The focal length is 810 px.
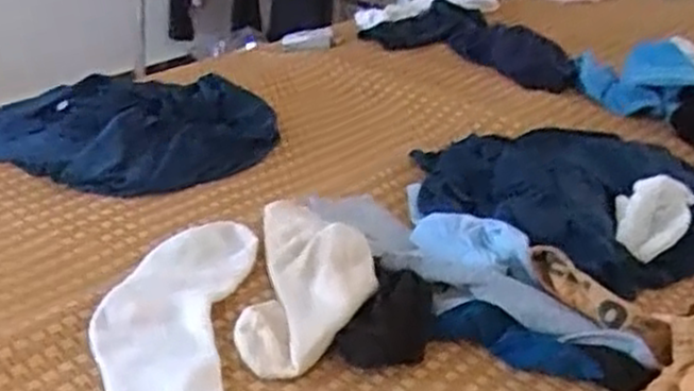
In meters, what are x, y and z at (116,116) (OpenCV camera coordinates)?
(-0.255, -0.088, 0.885)

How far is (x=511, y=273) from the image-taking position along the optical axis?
0.680 meters

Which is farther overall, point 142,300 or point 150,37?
point 150,37

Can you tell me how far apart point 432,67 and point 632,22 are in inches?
17.27

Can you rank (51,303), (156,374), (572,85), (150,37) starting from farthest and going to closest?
1. (150,37)
2. (572,85)
3. (51,303)
4. (156,374)

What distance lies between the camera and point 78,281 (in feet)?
2.249

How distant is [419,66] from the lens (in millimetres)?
1173

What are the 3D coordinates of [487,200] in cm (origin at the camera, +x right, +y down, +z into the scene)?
(13.8, 0.5, 81.1)

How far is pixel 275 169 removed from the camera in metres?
0.893

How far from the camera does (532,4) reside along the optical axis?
146.9cm

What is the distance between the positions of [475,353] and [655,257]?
0.215m

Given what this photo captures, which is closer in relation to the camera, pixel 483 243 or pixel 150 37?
pixel 483 243

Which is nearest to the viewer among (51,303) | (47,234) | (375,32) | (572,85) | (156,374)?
(156,374)

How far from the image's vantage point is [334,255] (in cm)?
67.5

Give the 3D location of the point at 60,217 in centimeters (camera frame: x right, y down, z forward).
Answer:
(-27.7, 2.1, 76.5)

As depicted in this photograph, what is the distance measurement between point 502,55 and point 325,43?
26.5cm

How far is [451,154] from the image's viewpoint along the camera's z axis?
2.974ft

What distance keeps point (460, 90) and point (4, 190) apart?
59.0 cm

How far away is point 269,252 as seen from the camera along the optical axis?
713mm

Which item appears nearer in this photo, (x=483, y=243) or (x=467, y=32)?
(x=483, y=243)

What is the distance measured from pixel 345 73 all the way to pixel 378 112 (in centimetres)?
11.7

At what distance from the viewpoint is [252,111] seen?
946mm

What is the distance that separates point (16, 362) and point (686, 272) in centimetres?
59.5
